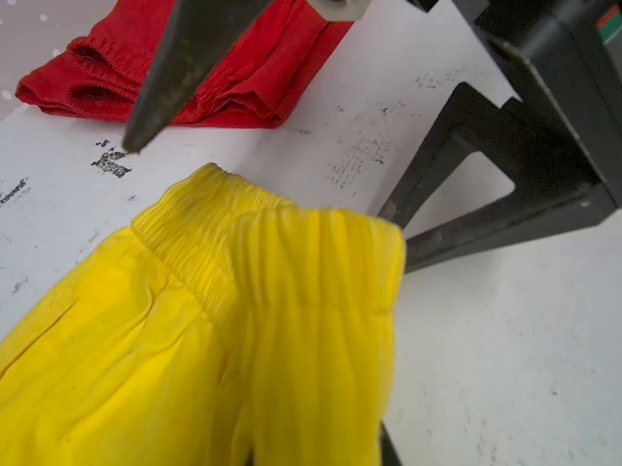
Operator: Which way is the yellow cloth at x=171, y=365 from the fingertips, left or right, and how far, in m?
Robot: 0.061 m left.
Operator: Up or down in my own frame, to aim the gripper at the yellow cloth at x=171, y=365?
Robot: Down.
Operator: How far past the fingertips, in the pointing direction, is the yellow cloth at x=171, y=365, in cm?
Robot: 6.0 cm.
